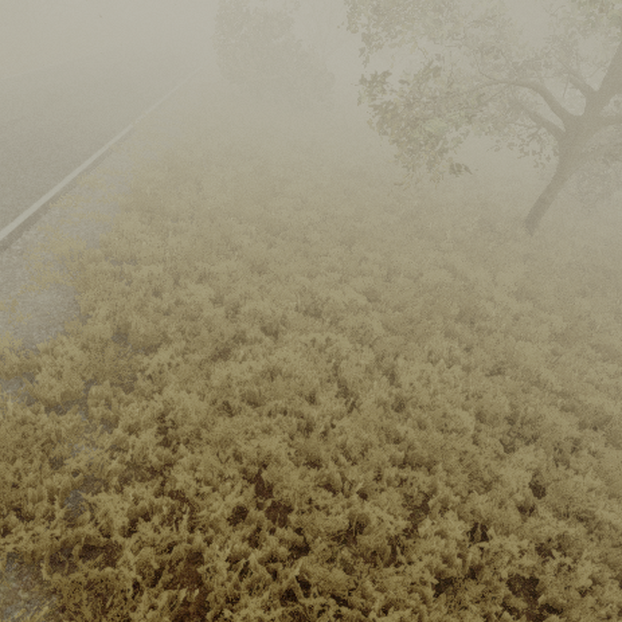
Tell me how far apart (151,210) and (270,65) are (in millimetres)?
17294

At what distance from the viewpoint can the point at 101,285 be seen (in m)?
7.91

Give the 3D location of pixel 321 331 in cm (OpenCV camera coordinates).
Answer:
(21, 42, 864)

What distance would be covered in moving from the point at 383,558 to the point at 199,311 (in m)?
5.17

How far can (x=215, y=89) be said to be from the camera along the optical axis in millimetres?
26835

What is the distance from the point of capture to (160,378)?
7065mm

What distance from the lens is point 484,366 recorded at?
8421 millimetres

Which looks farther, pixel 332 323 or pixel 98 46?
pixel 98 46

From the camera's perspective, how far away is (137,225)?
9.98 meters

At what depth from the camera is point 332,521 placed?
5.39m

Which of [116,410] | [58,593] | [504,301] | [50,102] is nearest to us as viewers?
[58,593]

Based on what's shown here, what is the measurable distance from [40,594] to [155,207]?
349 inches

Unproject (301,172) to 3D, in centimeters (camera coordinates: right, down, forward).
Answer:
(-36, -513, 1616)

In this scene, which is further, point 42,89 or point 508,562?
point 42,89

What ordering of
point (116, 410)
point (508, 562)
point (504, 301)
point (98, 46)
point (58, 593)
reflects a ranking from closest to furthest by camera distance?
point (58, 593) → point (508, 562) → point (116, 410) → point (504, 301) → point (98, 46)

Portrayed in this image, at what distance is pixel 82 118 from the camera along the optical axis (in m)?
17.1

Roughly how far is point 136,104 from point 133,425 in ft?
63.9

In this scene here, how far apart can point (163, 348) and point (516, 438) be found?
6.18 meters

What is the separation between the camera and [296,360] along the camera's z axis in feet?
24.5

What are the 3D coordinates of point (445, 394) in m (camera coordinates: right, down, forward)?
(2.37, 1.48, 7.62)

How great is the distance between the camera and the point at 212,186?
13254 mm

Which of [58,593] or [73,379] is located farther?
[73,379]

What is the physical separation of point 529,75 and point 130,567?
58.5 feet
